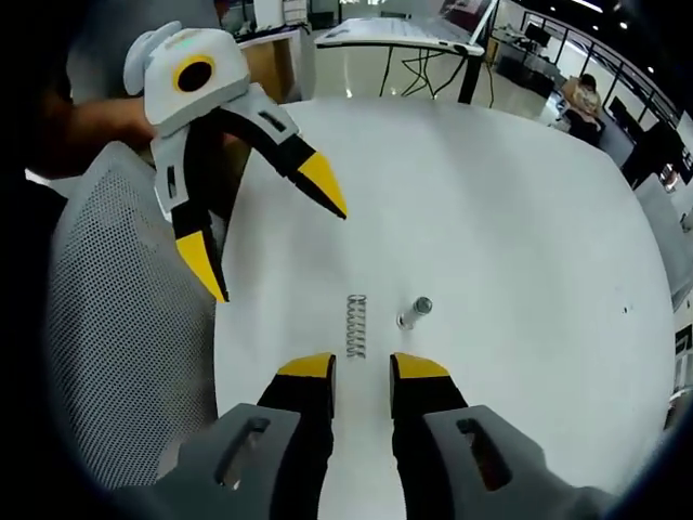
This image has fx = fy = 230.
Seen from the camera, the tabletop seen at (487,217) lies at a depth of two hundred thirty-five millimetres.
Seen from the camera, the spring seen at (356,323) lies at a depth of one hundred eighty-five millimetres.
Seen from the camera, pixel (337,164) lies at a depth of two hundred seventy-three millimetres.
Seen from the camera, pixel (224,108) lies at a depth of one hundred nineteen millimetres.
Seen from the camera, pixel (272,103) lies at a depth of one hundred thirty-seven millimetres.
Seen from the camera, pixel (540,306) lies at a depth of one hundred eighty-four millimetres.
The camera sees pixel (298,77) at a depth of one thousand seven hundred sixteen millimetres.
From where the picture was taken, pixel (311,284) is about two hundred two millimetres away.
